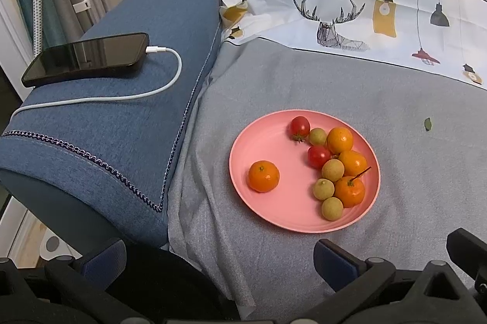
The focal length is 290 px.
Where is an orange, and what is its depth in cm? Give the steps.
Position in the image: (262, 179)
Edges: (247, 176), (279, 176)
Apparent size = 279 − 247 = 32 px
Physical size ≈ 3.9 cm
Depth = focal length × physical size ÷ apparent size = 290 × 3.9 ÷ 32 = 35.3 cm
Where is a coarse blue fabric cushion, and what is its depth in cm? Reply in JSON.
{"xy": [111, 156], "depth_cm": 25.4}
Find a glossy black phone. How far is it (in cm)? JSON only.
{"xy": [118, 54], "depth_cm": 29.4}
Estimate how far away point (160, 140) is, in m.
0.330
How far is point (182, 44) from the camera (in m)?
0.398
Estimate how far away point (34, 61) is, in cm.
30.3
